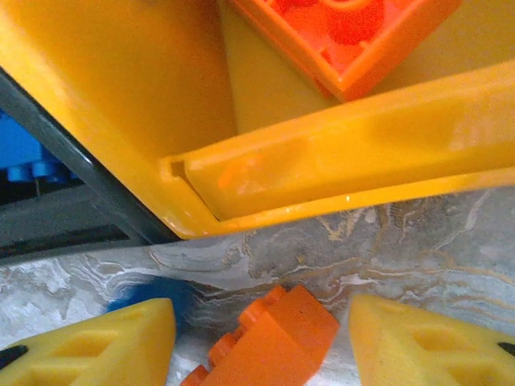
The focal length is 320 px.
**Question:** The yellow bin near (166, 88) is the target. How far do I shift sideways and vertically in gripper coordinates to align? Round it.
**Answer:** Left 2 centimeters / up 6 centimeters

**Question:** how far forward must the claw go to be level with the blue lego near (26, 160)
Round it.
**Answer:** Approximately 5 centimeters

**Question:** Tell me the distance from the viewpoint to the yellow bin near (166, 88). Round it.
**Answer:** Approximately 8 centimeters

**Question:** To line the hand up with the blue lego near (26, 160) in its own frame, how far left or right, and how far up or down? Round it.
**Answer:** Left 9 centimeters / up 3 centimeters

